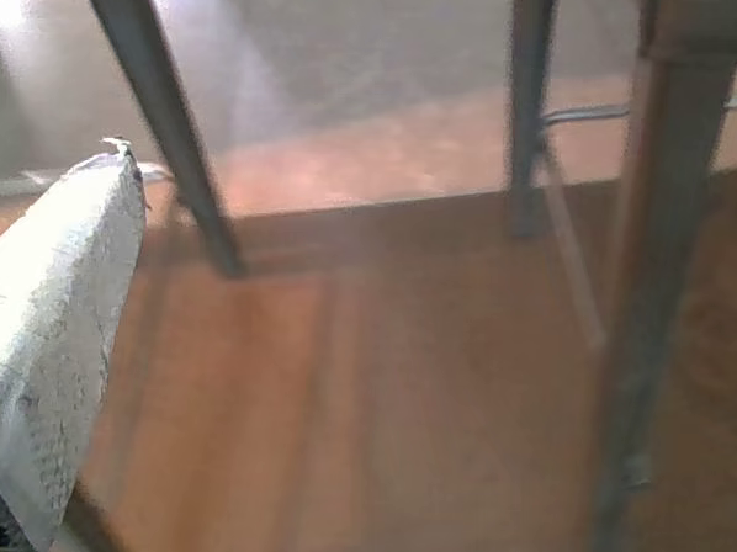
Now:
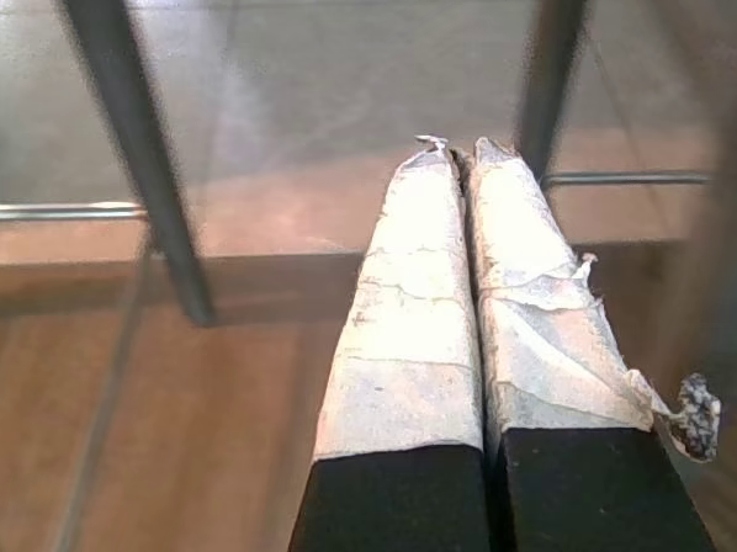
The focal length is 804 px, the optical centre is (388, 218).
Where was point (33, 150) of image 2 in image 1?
[66, 133]
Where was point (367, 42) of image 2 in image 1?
[375, 12]
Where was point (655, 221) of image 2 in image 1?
hidden
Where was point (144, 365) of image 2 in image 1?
[179, 317]
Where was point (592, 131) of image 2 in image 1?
[588, 77]
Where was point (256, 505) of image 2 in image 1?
[289, 434]
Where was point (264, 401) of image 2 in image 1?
[291, 342]
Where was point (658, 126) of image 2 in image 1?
hidden
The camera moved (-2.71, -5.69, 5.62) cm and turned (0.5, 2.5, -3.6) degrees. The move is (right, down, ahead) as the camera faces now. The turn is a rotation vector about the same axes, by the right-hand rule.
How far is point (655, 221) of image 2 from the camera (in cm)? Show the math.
In image 1: hidden, so can't triangulate
Depth ≈ 107.2 cm
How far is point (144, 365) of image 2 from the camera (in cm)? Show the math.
In image 1: (179, 317)
Lens distortion: small
Without the rotation = (179, 317) rotated by (-0.5, -2.5, 3.6) degrees = (135, 311)
Parallax in y = 311 - 365 = -54 px
Pixels from centre = 311 - 218 = 93 px
Depth = (focal length * move down - pixels from centre * move ahead) / parallax = (804 * (-5.69) - 93 * 5.62) / (-54) = (-4574.76 - 522.66) / (-54) = -5097.42 / (-54) = 94.4 cm
